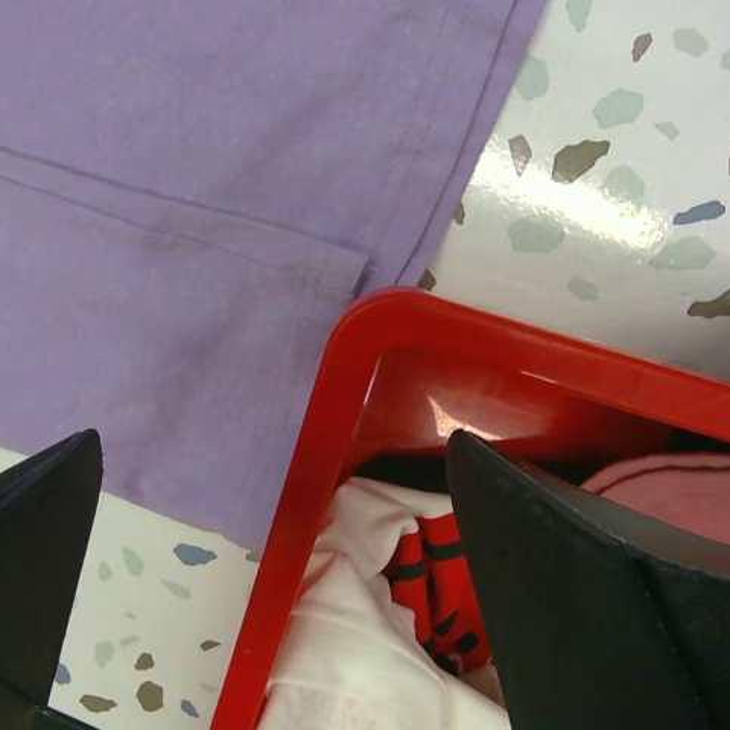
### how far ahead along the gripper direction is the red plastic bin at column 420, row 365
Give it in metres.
0.07 metres.

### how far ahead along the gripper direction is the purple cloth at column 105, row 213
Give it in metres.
0.12 metres.

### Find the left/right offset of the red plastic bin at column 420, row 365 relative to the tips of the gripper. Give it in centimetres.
6 centimetres right.

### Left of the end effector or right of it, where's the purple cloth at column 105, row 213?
Left.

